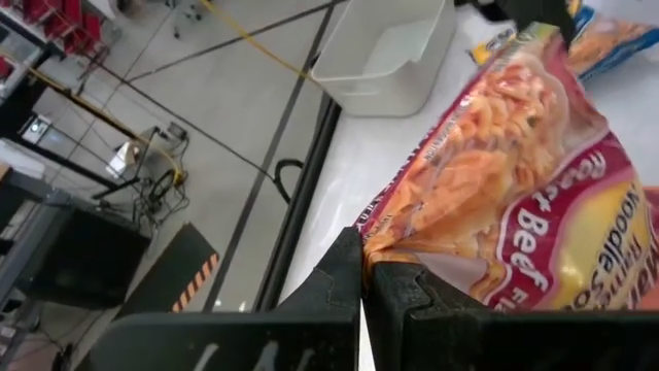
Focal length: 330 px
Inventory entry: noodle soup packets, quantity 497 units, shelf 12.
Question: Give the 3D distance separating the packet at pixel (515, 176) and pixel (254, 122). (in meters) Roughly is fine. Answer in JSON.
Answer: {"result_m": 2.2}

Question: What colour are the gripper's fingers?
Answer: Black

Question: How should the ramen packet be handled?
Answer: Grip it gently so the dry noodles inside don't get crushed.

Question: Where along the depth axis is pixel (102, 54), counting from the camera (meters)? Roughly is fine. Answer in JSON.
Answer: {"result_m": 4.5}

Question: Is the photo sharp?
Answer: Not entirely; it looks soft and a bit blurry, especially in the background.

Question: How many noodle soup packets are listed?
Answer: 497 units

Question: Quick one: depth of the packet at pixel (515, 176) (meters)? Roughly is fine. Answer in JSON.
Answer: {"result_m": 0.1}

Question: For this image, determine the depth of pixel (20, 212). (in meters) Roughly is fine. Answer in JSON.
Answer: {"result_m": 1.9}

